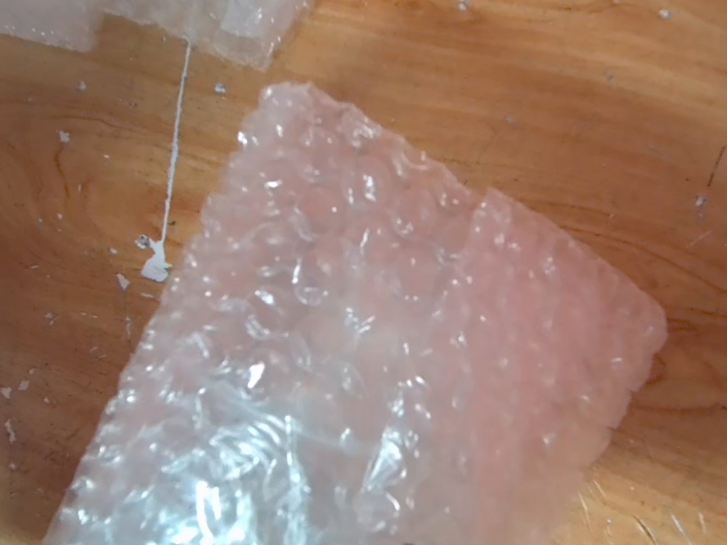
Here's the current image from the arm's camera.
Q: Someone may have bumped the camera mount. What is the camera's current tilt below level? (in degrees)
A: 75°
